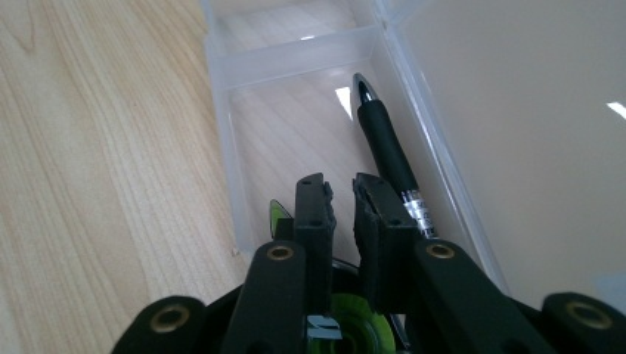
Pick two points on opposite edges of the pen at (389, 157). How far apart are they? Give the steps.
Physical span ~ 1.0 cm
Opposite edges: (376, 163), (402, 152)
Apparent span = sqrt((402 - 376)**2 + (163 - 152)**2) = 28 px
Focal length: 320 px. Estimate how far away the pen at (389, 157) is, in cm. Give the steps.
Distance from the camera = focal length * physical span / apparent span = 320 * 1.0 / 28 = 11.4 cm
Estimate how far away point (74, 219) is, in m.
0.12
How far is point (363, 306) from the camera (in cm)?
8.2
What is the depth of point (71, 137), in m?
0.14
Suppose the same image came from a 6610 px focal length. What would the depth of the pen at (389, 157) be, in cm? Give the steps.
Distance from the camera = focal length * physical span / apparent span = 6610 * 1.0 / 28 = 236.1 cm
